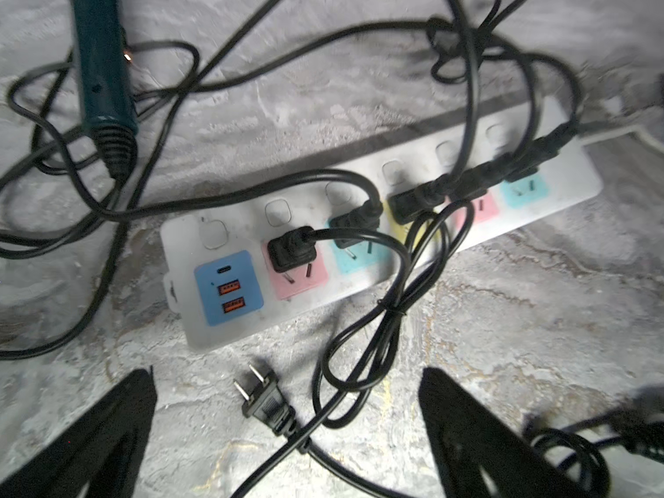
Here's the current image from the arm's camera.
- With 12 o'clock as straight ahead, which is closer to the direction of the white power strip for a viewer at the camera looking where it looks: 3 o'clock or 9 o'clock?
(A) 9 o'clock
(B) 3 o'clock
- A
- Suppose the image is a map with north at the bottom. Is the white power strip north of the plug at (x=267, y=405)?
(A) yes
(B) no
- B
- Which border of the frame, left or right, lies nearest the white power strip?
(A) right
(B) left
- B
